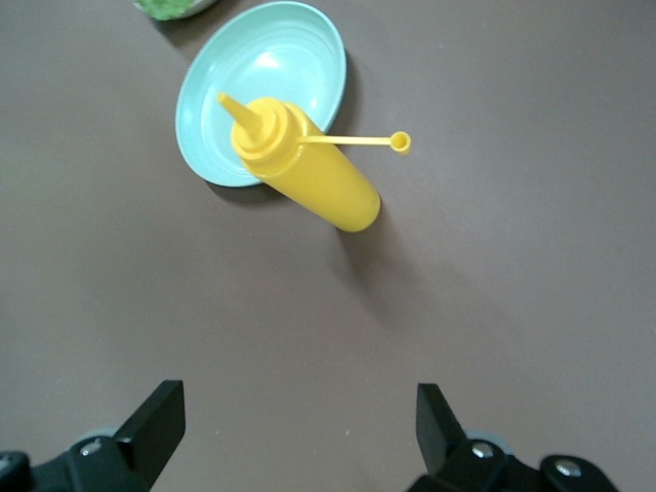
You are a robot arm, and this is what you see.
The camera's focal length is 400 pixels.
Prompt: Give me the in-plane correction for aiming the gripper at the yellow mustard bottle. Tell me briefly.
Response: Adjust 0 centimeters right and 9 centimeters up.

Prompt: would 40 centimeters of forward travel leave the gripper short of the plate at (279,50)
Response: no

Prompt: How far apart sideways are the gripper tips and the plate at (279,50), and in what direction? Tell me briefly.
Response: That's 4 centimeters left.

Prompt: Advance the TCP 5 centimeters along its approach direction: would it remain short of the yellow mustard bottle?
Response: yes

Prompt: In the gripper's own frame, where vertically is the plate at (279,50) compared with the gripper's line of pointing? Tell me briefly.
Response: A correction of 24 centimeters up.

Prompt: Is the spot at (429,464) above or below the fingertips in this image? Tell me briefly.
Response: The spot at (429,464) appears below the fingertips in the image.

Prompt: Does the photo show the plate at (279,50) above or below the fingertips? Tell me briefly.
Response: In the photo, the plate at (279,50) is above the fingertips.

